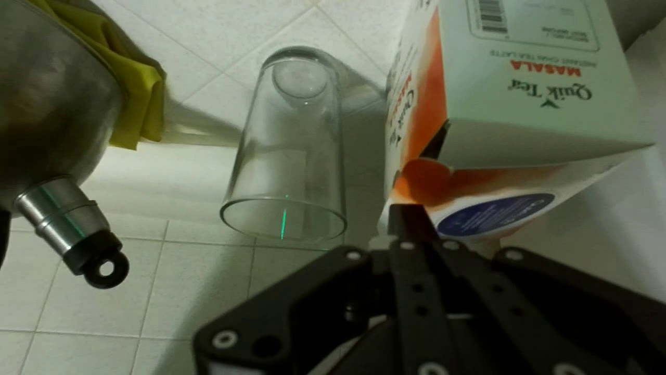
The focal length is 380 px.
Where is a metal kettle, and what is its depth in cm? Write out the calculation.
Position in the image: (61, 91)
Edges: (64, 27), (64, 262)
Span in pixels = 262 - 27 = 235 px
Real span: about 15.8 cm
Distance = focal length * real span / span in pixels = 380 * 15.8 / 235 = 25.5 cm
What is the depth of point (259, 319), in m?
0.092
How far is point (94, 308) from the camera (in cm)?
43.2
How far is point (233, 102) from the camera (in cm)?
36.5
